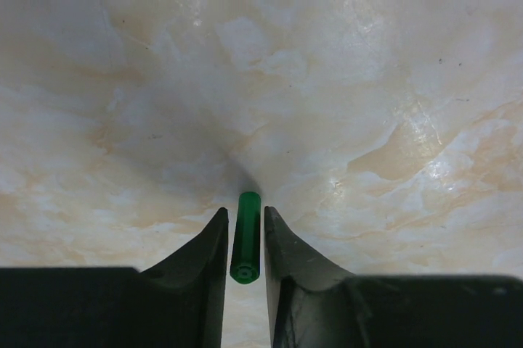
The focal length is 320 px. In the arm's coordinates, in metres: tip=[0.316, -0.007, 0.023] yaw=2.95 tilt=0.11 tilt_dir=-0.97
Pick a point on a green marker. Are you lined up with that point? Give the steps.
Green marker: pixel (247, 238)
Spot straight below the gripper: (248, 201)
Offset right in the image ~ 0.002 m
Offset up in the image ~ 0.007 m, ignoring height (the point only appears below the landing spot because of the viewpoint)
Image right, in the arm's axes = (cos(yaw), sin(yaw)) = (cos(2.95), sin(2.95)) = (-0.982, 0.190)
Image up, in the arm's axes = (-sin(yaw), cos(yaw)) = (-0.190, -0.982)
Move = offset right * image right + offset up * image up = 0.002 * (-0.982, 0.190) + 0.007 * (-0.190, -0.982) = (-0.003, -0.006) m
Target = tip + move = (0.316, -0.007) + (-0.003, -0.006) = (0.313, -0.013) m
Length of the move = sqrt((-0.003)**2 + (-0.006)**2) = 0.007 m
Lined up (within 0.02 m)? 0.007 < 0.02, so yes
